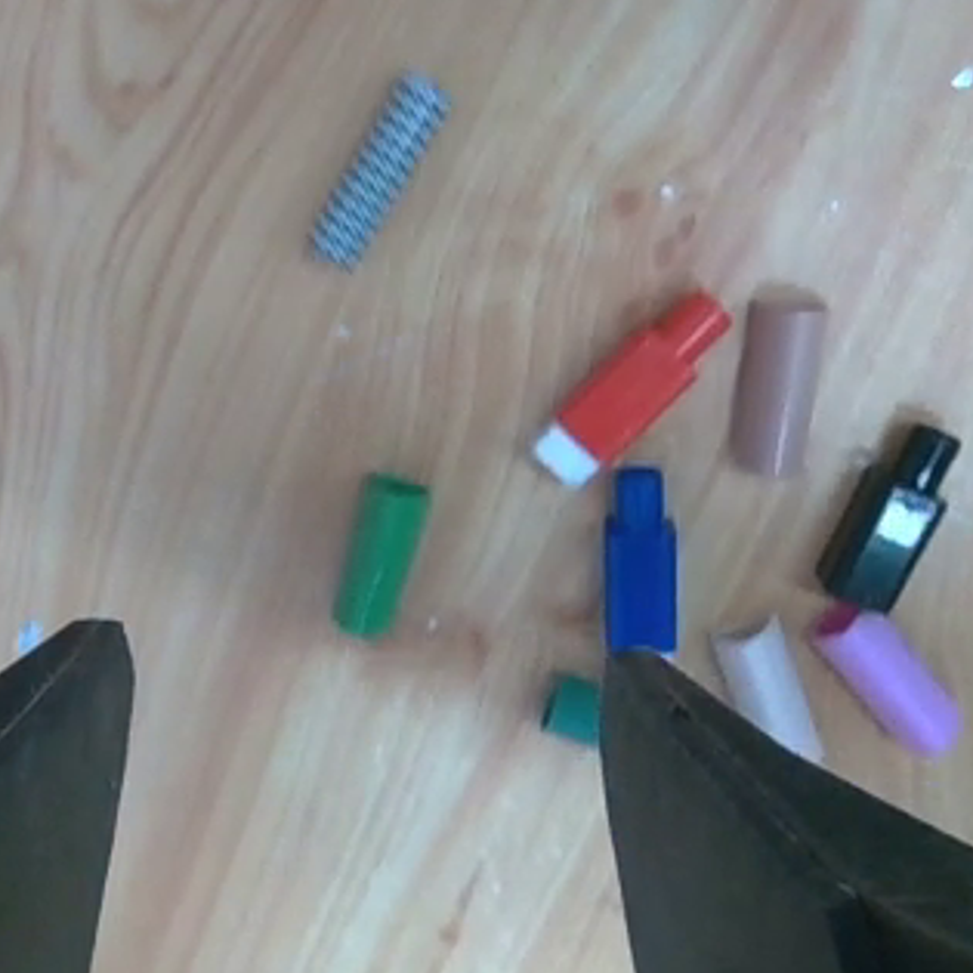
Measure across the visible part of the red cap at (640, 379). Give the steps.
Real span ≈ 4.1 cm
Edges: (549, 471), (717, 303)
Span in pixels = √((717 − 549)² + (471 − 303)²) = 238 px
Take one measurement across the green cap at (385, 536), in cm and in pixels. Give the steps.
Real span ≈ 3.2 cm
Edges: (360, 636), (400, 477)
Span in pixels = √((400 − 360)² + (636 − 477)²) = 164 px
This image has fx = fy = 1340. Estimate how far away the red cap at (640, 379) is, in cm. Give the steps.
Depth = focal length × real span ÷ span in pixels = 1340 × 4.1 ÷ 238 = 23.1 cm
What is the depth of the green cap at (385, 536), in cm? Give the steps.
Depth = focal length × real span ÷ span in pixels = 1340 × 3.2 ÷ 164 = 26.1 cm
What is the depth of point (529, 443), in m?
0.249
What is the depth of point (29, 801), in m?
0.108
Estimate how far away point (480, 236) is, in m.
0.240
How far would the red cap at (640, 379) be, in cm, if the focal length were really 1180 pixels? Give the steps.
Depth = focal length × real span ÷ span in pixels = 1180 × 4.1 ÷ 238 = 20.3 cm
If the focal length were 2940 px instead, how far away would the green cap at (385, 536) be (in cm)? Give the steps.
Depth = focal length × real span ÷ span in pixels = 2940 × 3.2 ÷ 164 = 57.4 cm
